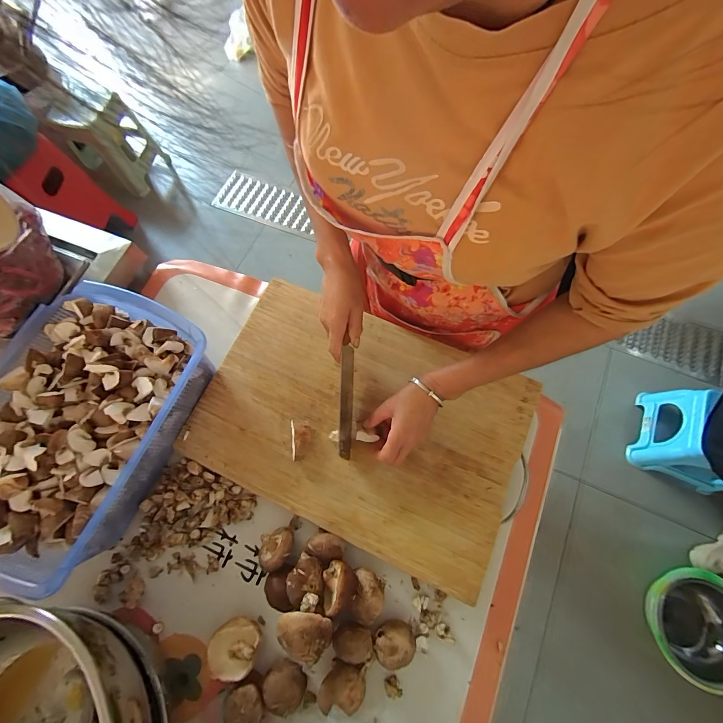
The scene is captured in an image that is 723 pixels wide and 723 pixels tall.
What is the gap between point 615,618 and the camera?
1099 millimetres

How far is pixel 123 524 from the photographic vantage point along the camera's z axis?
0.470 meters

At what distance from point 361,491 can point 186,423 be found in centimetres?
29.2

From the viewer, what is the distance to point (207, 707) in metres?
0.405

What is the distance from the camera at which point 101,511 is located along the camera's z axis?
391mm

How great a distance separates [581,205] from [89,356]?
59.6cm

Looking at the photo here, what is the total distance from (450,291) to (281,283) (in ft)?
1.040

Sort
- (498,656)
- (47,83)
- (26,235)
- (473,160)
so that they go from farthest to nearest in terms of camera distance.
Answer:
1. (47,83)
2. (26,235)
3. (498,656)
4. (473,160)

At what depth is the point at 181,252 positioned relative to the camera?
1.682 metres

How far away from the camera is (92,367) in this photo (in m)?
0.442

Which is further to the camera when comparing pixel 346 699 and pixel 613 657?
pixel 613 657

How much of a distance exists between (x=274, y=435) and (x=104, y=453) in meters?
0.218

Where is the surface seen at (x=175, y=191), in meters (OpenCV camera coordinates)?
(-0.960, -0.875, 1.700)

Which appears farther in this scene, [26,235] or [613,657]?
[613,657]

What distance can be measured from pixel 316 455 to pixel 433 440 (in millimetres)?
178

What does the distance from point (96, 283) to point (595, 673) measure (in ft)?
5.486

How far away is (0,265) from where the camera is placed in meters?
0.505

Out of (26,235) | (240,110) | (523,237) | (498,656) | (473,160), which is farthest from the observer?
(240,110)

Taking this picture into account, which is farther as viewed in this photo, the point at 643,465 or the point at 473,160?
the point at 643,465

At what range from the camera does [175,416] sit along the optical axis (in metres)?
0.479

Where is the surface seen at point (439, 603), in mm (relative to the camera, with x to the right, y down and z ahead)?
(105, 326, 443)

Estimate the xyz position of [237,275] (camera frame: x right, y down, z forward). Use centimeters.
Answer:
(-23.3, -16.0, 61.8)

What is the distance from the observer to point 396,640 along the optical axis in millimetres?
412
